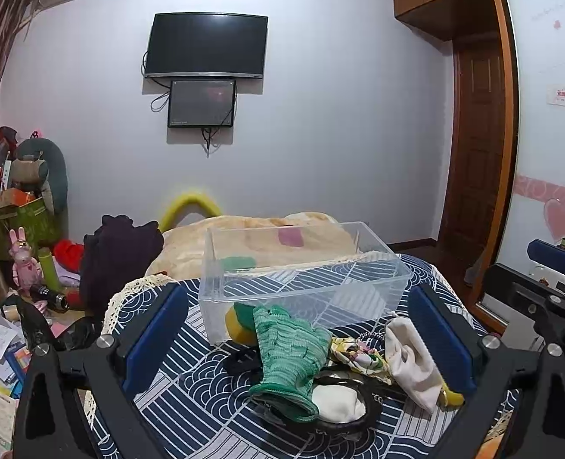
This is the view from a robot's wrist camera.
Input: What depth would a depth sensor at the camera report for the floral scrunchie at (x=356, y=356), in centimetres? Format: JSON
Output: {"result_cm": 21.2}
Input: Report the depth value at the green knit glove at (x=290, y=354). Use centimetres. Format: JSON
Output: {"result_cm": 19.8}
Input: Tell me the distance from the camera to the cream cloth pouch at (x=410, y=363). Use centimetres. Format: JSON
Output: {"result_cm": 22.0}
Input: By what amount is the beige blanket at (x=255, y=234) deeper than the navy patterned cloth at (x=195, y=401), in centimetres? Format: JSON
Output: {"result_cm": 19.1}
Input: Tell me how far into the scene the yellow-green sponge at (x=240, y=320) sits, measured from the camera. Use centimetres. Format: JSON
Output: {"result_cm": 24.4}
Input: how far the green knit glove at (x=290, y=354) from the navy patterned cloth at (x=195, y=401)
Use centimetres. Format: JSON
Output: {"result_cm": 12.3}
Input: What's the camera depth reading for the spot at (x=330, y=256), in centimetres? Format: JSON
Output: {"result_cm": 45.6}
